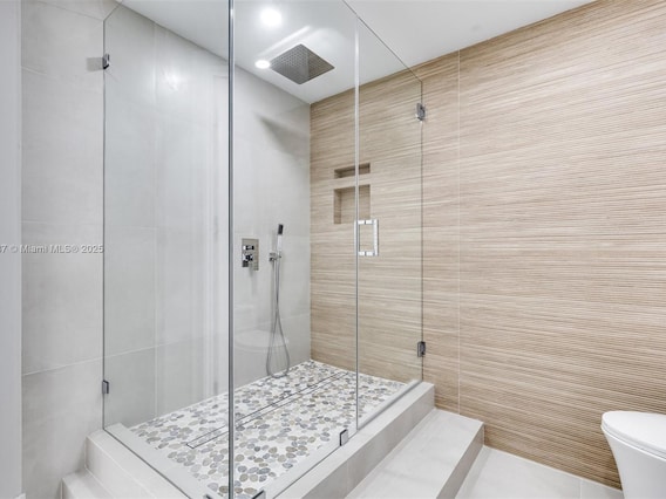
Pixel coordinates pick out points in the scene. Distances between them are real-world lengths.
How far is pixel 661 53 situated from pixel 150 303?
7.77 feet

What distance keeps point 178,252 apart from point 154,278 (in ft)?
0.56

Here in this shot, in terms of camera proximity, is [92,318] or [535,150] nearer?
[92,318]

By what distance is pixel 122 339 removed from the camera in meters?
1.37

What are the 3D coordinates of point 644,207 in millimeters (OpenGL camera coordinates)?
(1344, 180, -1463)

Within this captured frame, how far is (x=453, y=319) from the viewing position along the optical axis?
6.41 feet

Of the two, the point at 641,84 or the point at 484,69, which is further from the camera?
the point at 484,69

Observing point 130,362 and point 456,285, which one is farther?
point 456,285

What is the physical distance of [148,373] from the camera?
1.32m

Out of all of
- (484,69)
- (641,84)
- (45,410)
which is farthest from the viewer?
(484,69)

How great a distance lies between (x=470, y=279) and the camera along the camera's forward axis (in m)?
1.90

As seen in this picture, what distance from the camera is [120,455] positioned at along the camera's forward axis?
125 centimetres

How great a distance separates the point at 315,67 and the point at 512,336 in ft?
5.36

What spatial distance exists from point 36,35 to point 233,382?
147 cm

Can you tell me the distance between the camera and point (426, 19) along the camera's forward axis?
5.46ft

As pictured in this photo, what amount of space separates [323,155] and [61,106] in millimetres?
1050

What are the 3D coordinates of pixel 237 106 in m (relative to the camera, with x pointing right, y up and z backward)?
(-0.32, 0.48, -1.12)

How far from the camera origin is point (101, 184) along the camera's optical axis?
1.42 meters

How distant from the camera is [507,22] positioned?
5.64 ft

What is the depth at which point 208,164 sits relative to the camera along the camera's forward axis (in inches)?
45.7

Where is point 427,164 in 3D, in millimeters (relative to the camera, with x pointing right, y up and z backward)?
(575, 518, -2043)

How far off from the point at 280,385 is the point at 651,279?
1.63m

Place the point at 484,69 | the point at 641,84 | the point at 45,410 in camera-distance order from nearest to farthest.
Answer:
the point at 45,410 < the point at 641,84 < the point at 484,69
